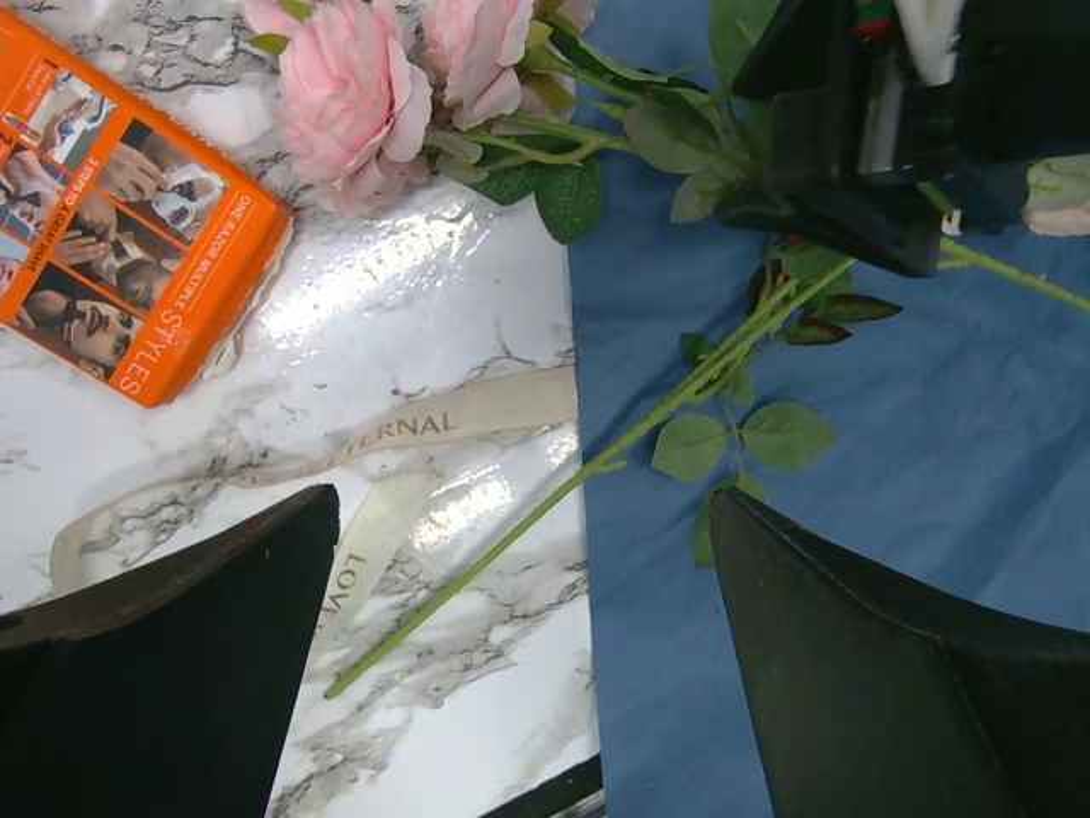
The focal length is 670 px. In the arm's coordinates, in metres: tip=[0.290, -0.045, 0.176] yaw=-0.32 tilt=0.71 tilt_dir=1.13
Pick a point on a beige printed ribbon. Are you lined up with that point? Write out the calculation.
Beige printed ribbon: pixel (528, 401)
Where the gripper would land if lowered straight down: (502, 400)
Offset right in the image ≈ 0.012 m
Offset up in the image ≈ -0.001 m
Image right, in the arm's axes = (cos(yaw), sin(yaw)) = (cos(-0.32), sin(-0.32)) = (0.949, -0.315)
Image up, in the arm's axes = (-sin(yaw), cos(yaw)) = (0.315, 0.949)
Move = offset right × image right + offset up × image up = 0.012 × (0.949, -0.315) + (-0.001) × (0.315, 0.949) = (0.011, -0.005) m
New position = tip + move = (0.290, -0.045) + (0.011, -0.005) = (0.301, -0.050) m
Distance to move = √(0.011² + (-0.005)²) = 0.012 m
Lined up (within 0.02 m)? 0.012 < 0.02, so yes
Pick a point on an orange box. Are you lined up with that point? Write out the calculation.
Orange box: pixel (138, 237)
Where the gripper would land if lowered straight down: (502, 400)
Offset right in the image ≈ -0.138 m
Offset up in the image ≈ 0.069 m
Image right, in the arm's axes = (cos(yaw), sin(yaw)) = (cos(-0.32), sin(-0.32)) = (0.949, -0.315)
Image up, in the arm's axes = (-sin(yaw), cos(yaw)) = (0.315, 0.949)
Move = offset right × image right + offset up × image up = -0.138 × (0.949, -0.315) + 0.069 × (0.315, 0.949) = (-0.109, 0.109) m
New position = tip + move = (0.290, -0.045) + (-0.109, 0.109) = (0.181, 0.064) m
Distance to move = √((-0.109)² + 0.109²) = 0.154 m
Lined up (within 0.02 m)? 0.154 ≥ 0.02, so no
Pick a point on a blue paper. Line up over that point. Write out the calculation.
Blue paper: pixel (956, 476)
Where the gripper would land if lowered straight down: (502, 400)
Offset right in the image ≈ 0.232 m
Offset up in the image ≈ -0.044 m
Image right, in the arm's axes = (cos(yaw), sin(yaw)) = (cos(-0.32), sin(-0.32)) = (0.949, -0.315)
Image up, in the arm's axes = (-sin(yaw), cos(yaw)) = (0.315, 0.949)
Move = offset right × image right + offset up × image up = 0.232 × (0.949, -0.315) + (-0.044) × (0.315, 0.949) = (0.206, -0.115) m
New position = tip + move = (0.290, -0.045) + (0.206, -0.115) = (0.496, -0.160) m
Distance to move = √(0.206² + (-0.115)²) = 0.236 m
Lined up before the move (within 0.02 m)? 0.236 ≥ 0.02, so no
